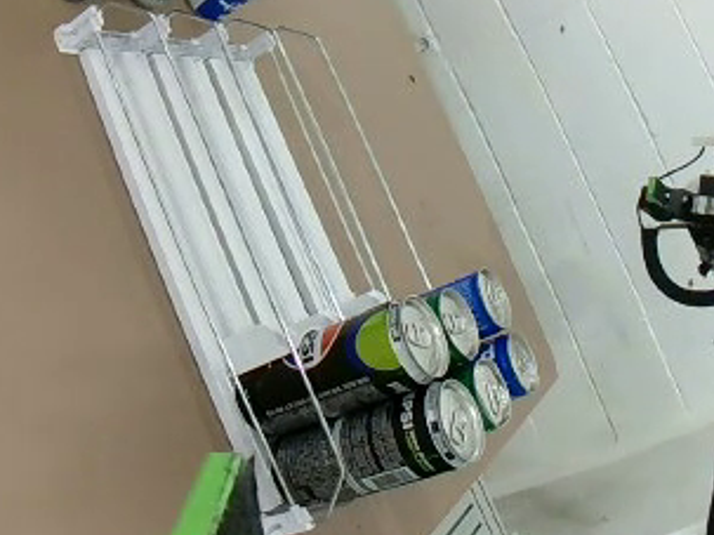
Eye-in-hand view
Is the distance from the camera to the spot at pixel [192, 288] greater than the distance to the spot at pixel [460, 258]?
Nope.
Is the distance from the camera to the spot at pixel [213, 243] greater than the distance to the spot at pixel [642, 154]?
Nope.
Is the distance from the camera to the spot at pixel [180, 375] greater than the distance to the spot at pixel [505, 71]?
Nope.
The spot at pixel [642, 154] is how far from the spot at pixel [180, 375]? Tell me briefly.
That's roughly 62 inches.
